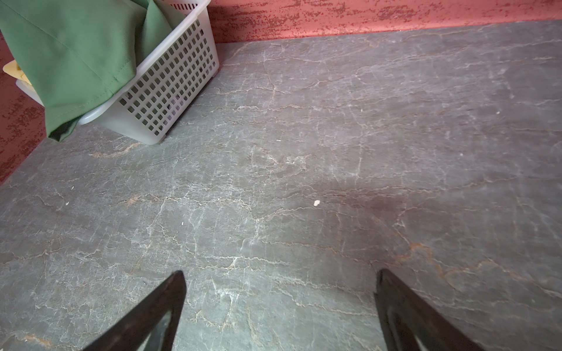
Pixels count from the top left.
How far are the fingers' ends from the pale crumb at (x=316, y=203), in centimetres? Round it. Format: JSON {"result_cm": 13}
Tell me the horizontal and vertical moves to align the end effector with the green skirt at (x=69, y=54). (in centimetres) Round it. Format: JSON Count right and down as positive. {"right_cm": -25, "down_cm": -10}
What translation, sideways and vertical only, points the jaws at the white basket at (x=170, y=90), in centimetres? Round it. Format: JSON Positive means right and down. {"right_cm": -17, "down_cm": -6}
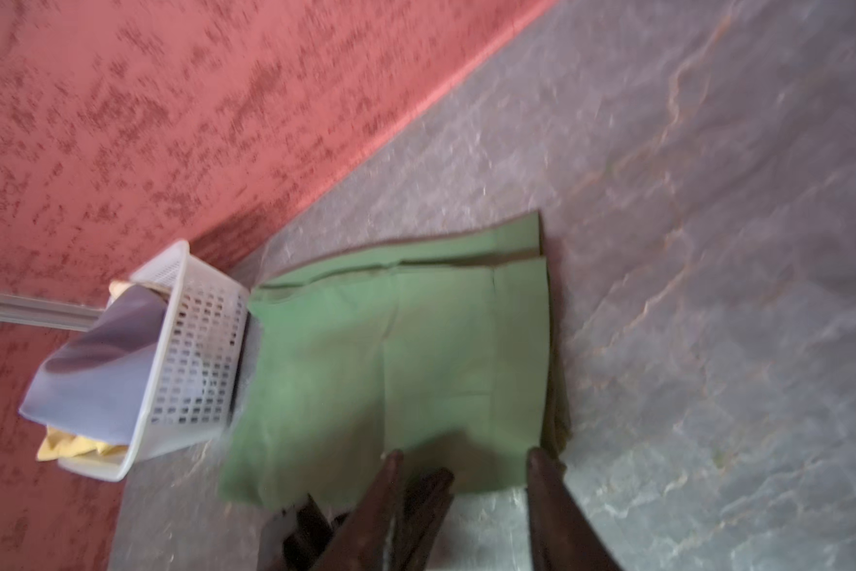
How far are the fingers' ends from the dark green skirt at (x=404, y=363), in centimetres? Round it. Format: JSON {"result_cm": 20}
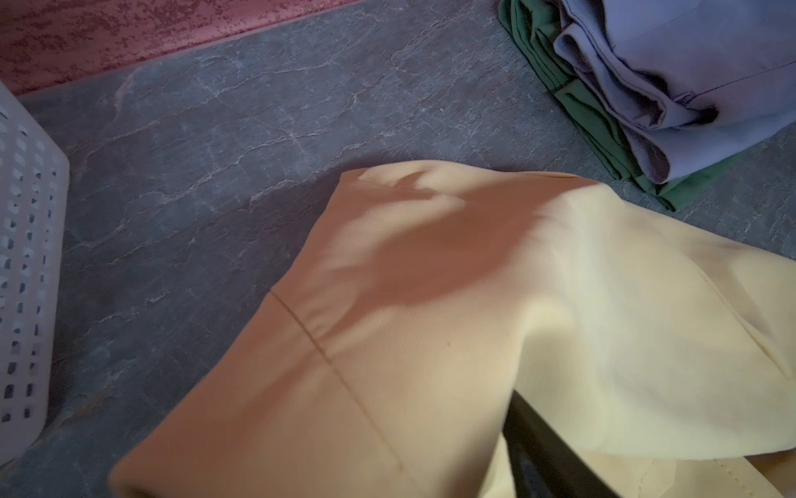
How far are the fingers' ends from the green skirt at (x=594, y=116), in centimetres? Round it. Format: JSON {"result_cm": 29}
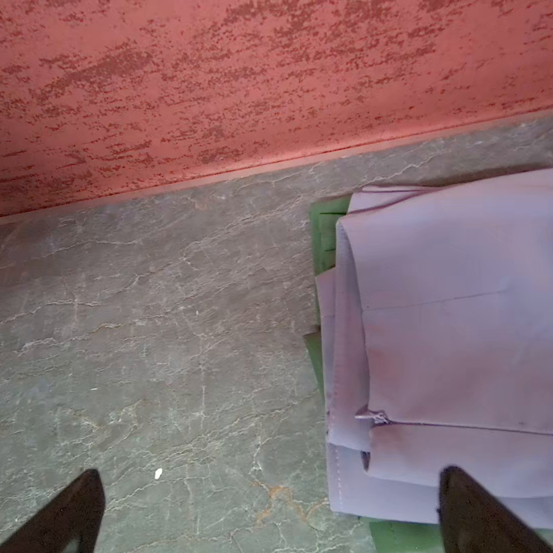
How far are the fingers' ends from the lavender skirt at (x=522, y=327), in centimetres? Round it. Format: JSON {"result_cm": 20}
